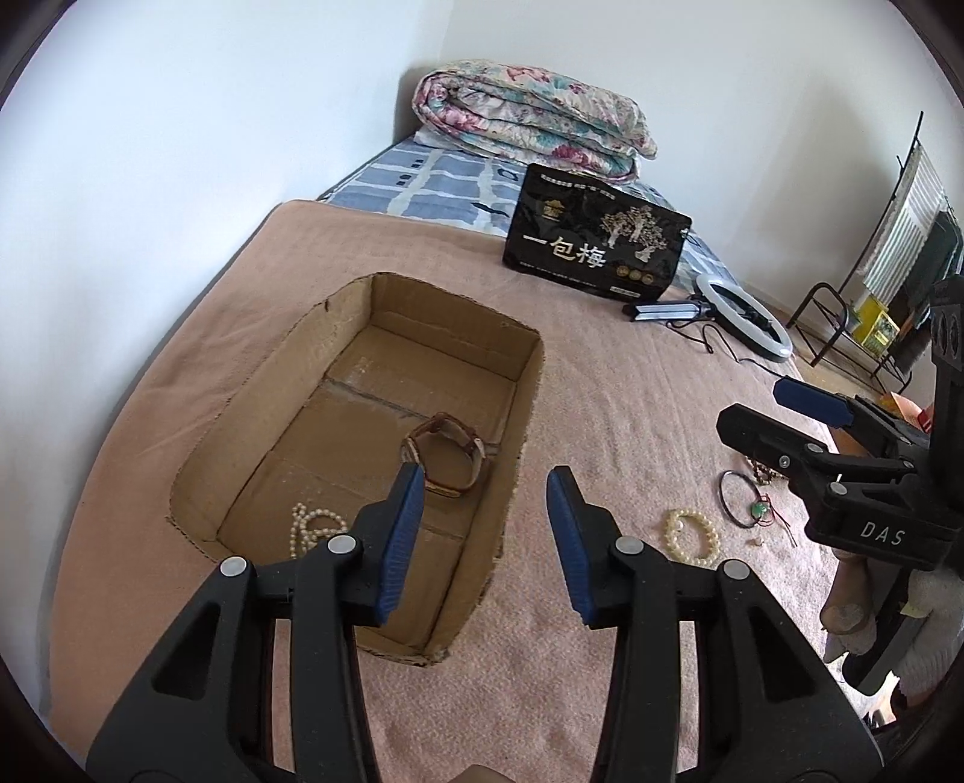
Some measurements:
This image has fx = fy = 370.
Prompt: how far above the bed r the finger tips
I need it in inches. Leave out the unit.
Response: 5.1

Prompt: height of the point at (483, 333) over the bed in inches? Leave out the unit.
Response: 1.5

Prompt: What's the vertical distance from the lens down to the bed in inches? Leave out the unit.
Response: 9.7

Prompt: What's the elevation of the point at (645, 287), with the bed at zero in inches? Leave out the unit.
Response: 1.4

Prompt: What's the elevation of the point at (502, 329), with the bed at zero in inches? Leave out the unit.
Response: 2.0

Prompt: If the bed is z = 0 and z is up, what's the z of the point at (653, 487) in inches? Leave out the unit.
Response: 0.0

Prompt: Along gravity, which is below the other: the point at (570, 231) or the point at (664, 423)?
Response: point at (664, 423)

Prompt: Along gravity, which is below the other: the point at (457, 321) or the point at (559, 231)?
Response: point at (457, 321)

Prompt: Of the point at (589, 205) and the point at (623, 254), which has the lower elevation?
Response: point at (623, 254)

